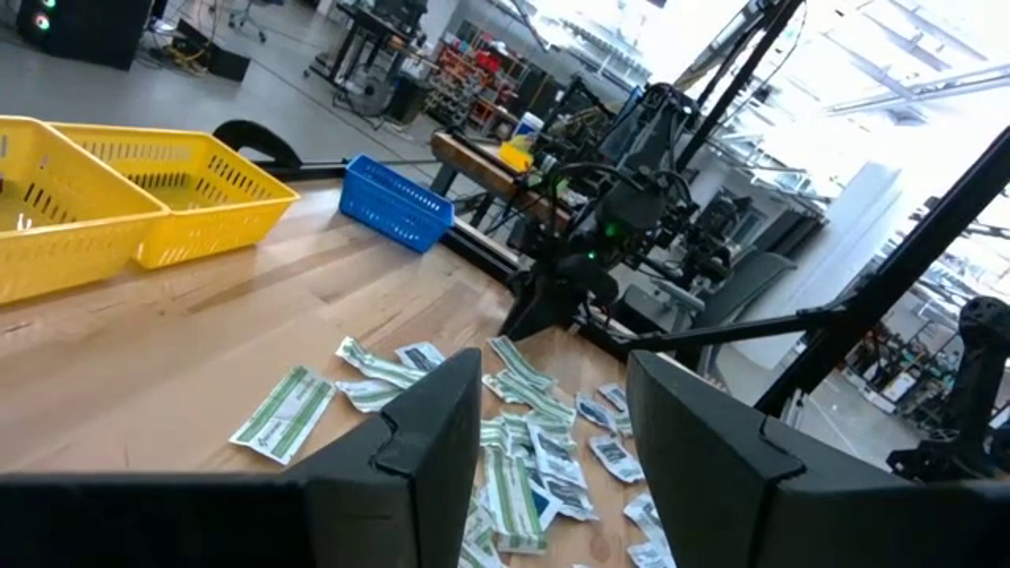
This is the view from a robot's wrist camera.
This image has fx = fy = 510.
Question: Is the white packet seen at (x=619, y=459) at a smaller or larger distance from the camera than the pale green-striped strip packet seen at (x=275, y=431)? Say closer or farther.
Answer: farther

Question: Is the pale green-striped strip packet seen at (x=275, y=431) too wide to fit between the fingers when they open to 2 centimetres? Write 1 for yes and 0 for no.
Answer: 1

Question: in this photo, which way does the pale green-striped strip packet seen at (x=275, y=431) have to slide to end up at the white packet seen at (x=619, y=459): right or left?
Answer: right

